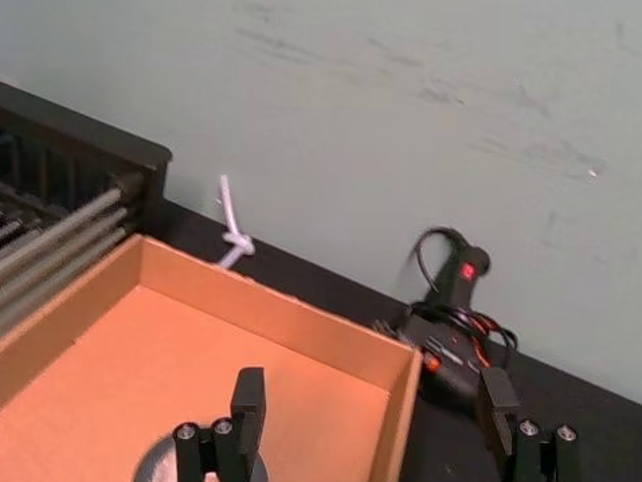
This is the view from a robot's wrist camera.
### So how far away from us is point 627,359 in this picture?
39.3 cm.

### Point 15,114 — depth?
34.8 cm.

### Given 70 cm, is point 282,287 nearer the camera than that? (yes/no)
Yes.

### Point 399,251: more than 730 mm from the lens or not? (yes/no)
No.

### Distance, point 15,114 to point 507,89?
31.8 cm.

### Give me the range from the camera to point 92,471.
26.0 cm.

